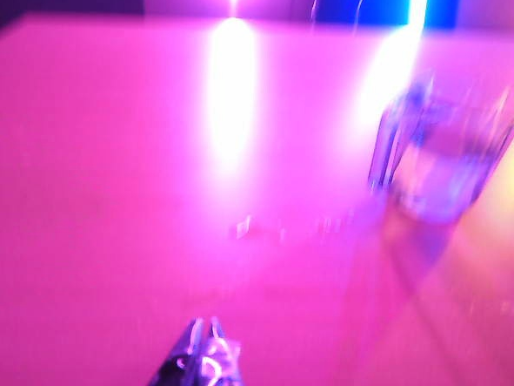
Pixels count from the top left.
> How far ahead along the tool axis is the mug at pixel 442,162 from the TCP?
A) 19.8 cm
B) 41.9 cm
A
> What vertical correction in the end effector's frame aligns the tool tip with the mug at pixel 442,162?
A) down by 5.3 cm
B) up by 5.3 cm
A
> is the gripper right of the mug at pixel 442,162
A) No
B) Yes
A
